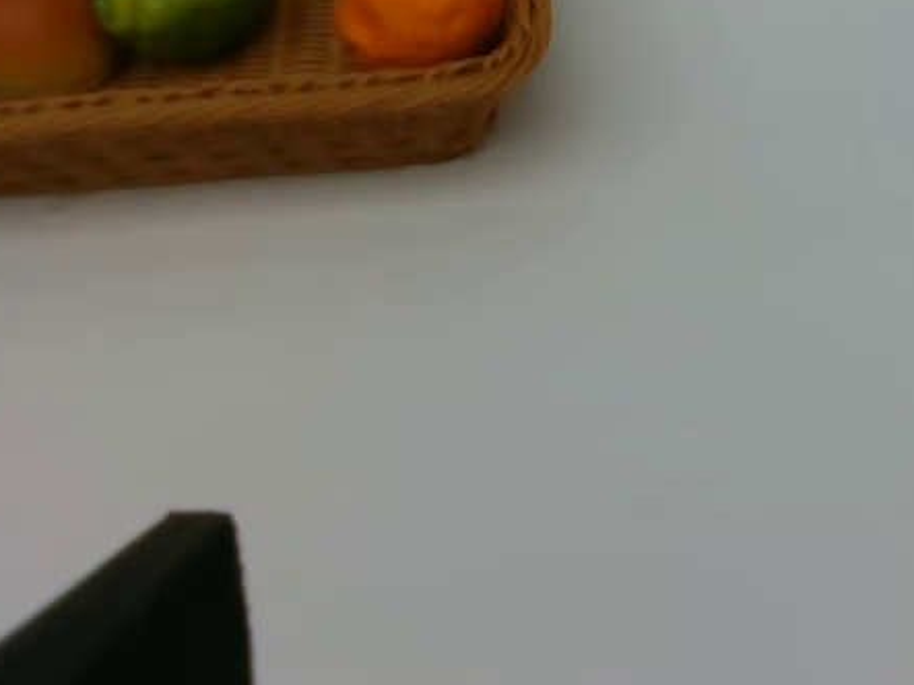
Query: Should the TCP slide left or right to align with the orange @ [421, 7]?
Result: Left.
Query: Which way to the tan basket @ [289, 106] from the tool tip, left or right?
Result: Left.
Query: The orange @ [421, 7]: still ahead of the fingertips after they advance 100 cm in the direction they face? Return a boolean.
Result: False
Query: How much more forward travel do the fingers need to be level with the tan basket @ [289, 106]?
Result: 37.2 cm.
